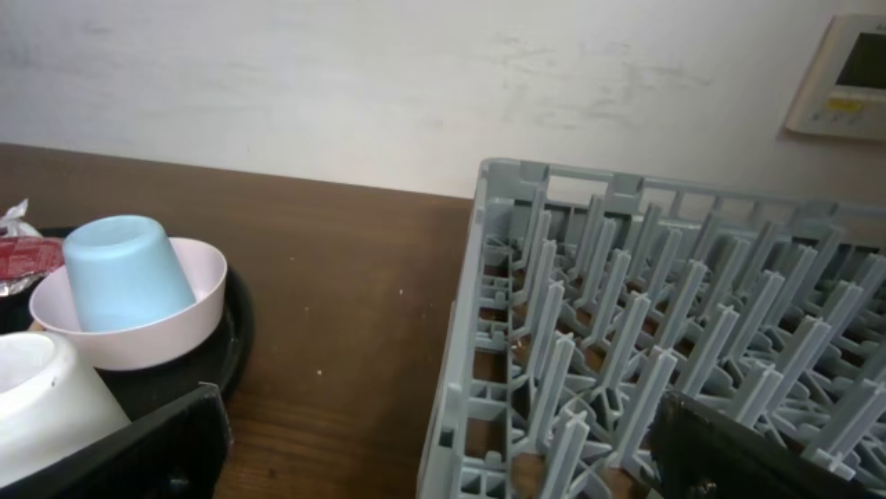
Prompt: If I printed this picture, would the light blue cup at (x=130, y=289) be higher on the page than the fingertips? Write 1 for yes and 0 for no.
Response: 1

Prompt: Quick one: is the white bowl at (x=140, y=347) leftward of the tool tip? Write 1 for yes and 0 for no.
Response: 1

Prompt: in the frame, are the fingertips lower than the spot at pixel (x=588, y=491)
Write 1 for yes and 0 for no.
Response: 0

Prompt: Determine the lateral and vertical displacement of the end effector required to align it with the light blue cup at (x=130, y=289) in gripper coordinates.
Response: 19.7 centimetres to the left and 7.0 centimetres down

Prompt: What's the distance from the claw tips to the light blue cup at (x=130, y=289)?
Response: Around 27.2 centimetres

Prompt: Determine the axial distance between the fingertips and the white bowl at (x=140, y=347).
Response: Around 15.4 centimetres

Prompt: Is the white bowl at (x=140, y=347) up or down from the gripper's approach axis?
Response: Down

